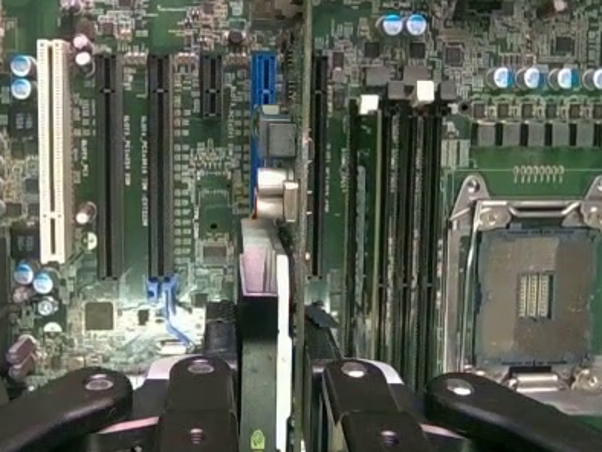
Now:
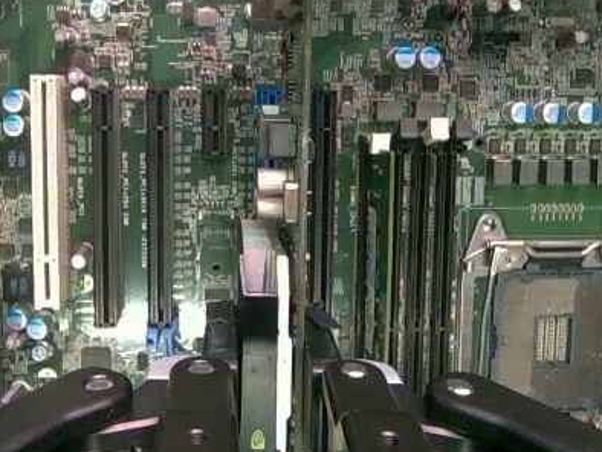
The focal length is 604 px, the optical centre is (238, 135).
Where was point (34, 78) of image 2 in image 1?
[41, 43]
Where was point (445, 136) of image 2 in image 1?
[430, 98]
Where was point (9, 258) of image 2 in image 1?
[17, 217]
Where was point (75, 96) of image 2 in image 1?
[80, 60]
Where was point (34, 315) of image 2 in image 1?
[40, 270]
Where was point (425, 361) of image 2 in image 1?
[413, 316]
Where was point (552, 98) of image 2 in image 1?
[533, 64]
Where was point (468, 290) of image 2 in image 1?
[453, 249]
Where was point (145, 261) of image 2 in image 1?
[146, 220]
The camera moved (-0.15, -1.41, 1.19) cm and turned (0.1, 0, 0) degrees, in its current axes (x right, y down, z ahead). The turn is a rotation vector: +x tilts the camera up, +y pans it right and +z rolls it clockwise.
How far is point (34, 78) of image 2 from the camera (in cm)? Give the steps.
Same point in image 1: (41, 43)
Lens distortion: small
With the camera's turn undone = (41, 43) rotated by (-0.1, 0, 0) degrees = (41, 44)
Shift in y = 44 - 78 = -34 px
Pixels from centre = 44 - 135 = -91 px
Depth = (focal length * move down - pixels from centre * move ahead) / shift = (604 * (-1.41) - (-91) * 1.19) / (-34) = (-851.64 - (-108.29)) / (-34) = -743.35 / (-34) = 21.9 cm
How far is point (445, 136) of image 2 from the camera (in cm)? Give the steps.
Same point in image 1: (430, 98)
Lens distortion: small
With the camera's turn undone = (430, 98) rotated by (-0.1, 0, 0) degrees = (430, 99)
Shift in y = 99 - 136 = -37 px
Pixels from centre = 99 - 135 = -36 px
Depth = (focal length * move down - pixels from centre * move ahead) / shift = (604 * (-1.41) - (-36) * 1.19) / (-37) = (-851.64 - (-42.84)) / (-37) = -808.8 / (-37) = 21.9 cm
